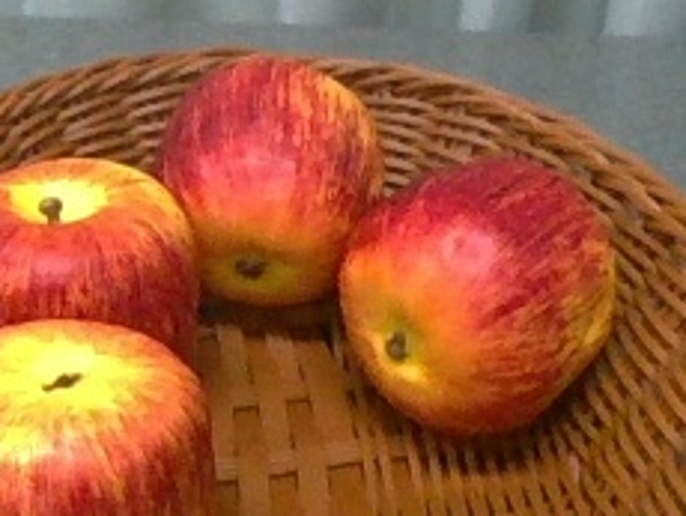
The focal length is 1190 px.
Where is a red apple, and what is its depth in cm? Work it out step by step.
Position in the image: (266, 150)
Edges: (208, 291), (316, 68)
Size in the image = sqrt((316 - 208)^2 + (291 - 68)^2) = 248 px
Actual size: about 7.5 cm
Depth = focal length * actual size / size in the image = 1190 * 7.5 / 248 = 36.0 cm
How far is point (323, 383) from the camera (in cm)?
35.0
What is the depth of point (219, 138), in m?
0.346
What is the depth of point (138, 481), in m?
0.233
